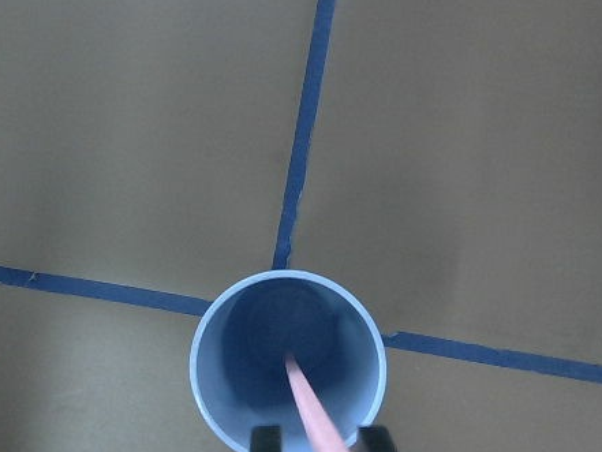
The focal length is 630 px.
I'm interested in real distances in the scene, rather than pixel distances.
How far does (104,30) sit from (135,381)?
0.654 feet

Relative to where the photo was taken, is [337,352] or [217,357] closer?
[217,357]

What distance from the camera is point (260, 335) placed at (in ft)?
1.149

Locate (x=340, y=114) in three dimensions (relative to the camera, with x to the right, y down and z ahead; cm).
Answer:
(2.2, -6.2, 35.4)

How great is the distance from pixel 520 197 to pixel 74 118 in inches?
9.93

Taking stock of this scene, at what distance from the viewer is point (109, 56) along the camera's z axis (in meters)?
0.356

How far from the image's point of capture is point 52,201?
0.355 meters

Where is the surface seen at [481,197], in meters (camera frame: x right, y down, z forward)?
(0.098, -0.016, 0.353)

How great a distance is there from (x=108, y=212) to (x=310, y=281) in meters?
0.151

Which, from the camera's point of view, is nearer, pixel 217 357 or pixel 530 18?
pixel 217 357

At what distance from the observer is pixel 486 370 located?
351 mm

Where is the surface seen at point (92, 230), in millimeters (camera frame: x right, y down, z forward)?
(-118, 2, 355)

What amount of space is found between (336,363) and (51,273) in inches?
6.62

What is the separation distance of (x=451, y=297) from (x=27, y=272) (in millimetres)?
238

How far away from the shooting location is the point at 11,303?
13.98 inches

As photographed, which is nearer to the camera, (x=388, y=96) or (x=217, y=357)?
(x=217, y=357)

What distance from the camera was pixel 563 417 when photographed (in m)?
0.351

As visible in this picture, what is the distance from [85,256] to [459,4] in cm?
25.0

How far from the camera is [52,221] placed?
35.5 cm

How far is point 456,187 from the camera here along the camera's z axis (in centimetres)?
35.3

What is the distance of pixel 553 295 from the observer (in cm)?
35.2
